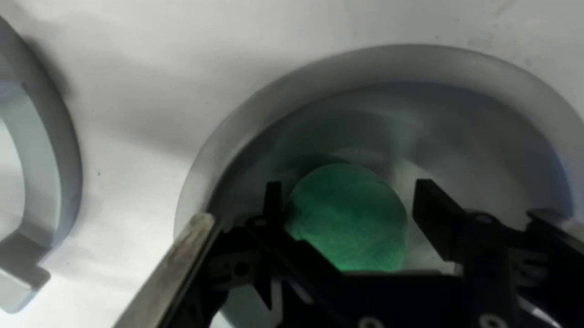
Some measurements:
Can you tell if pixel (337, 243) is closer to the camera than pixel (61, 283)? yes
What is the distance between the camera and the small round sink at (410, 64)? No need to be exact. About 5 inches.
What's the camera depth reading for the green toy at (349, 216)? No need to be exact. It's about 5 inches away.
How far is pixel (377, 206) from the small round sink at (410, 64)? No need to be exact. My estimate is 2 inches.
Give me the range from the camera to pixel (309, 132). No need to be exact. Somewhere near 5 inches.
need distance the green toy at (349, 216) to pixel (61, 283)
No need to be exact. Somewhere around 6 inches.
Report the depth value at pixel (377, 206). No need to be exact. About 5 inches.
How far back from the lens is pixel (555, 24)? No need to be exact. The depth is 4 inches.
